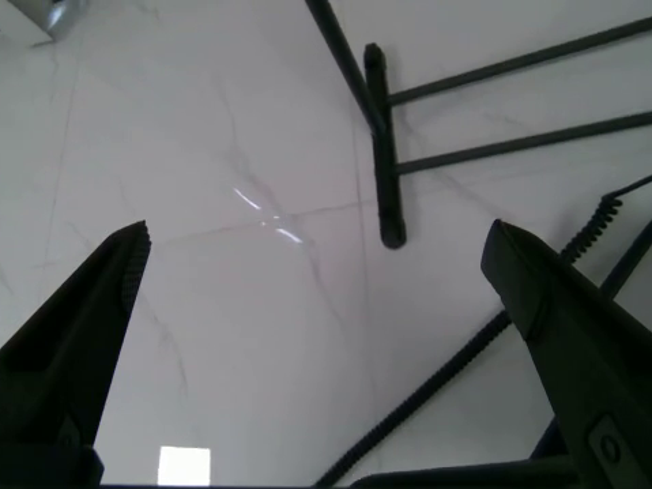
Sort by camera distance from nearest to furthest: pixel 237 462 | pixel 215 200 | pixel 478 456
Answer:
pixel 478 456 < pixel 237 462 < pixel 215 200

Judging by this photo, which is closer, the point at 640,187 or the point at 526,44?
the point at 640,187

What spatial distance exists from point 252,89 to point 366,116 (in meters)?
0.365

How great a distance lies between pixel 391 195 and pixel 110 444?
71.6cm

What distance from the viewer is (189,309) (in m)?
0.865

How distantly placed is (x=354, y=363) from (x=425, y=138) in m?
0.411

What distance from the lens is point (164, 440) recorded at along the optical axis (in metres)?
0.799

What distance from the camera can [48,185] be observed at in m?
1.107

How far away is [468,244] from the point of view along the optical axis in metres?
0.735

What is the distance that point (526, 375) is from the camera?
2.149 ft

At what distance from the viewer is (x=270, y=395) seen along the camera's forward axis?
0.765 m

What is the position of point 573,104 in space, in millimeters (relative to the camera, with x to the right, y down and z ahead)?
(391, -223, 746)

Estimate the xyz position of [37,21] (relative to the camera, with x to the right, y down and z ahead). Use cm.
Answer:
(-85.7, -66.6, 122.9)

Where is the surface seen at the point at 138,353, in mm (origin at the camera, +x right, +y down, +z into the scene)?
(-384, 223, 870)

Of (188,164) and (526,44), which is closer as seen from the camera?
(526,44)

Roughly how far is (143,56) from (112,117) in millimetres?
184

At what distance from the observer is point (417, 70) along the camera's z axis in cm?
86.1

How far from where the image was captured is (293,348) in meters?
0.776

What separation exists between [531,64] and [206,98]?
2.189 feet

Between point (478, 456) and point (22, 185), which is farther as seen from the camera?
point (22, 185)

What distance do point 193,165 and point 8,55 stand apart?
36.10 inches

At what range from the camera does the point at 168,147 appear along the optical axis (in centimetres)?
101.0

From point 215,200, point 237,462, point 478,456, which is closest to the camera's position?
point 478,456
